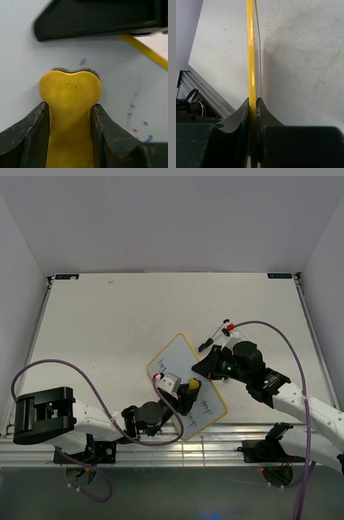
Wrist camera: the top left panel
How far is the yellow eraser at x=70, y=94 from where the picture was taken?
0.13 m
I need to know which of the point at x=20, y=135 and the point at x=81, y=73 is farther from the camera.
the point at x=81, y=73
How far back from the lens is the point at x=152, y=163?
0.03 m
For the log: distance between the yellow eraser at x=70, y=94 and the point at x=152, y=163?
0.10 m
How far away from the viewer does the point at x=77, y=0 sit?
0.13 m
